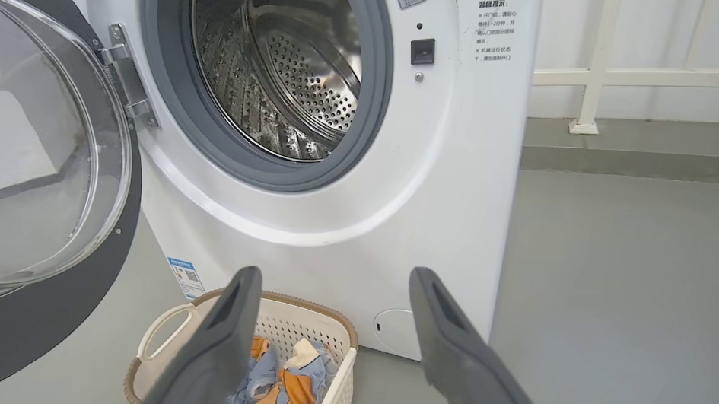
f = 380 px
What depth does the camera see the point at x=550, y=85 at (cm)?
102.5 centimeters.
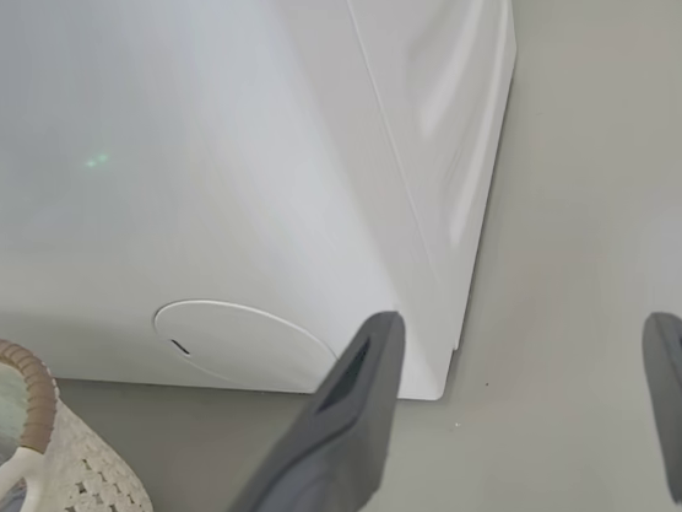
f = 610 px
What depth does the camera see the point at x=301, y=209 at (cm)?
24.9 centimeters.
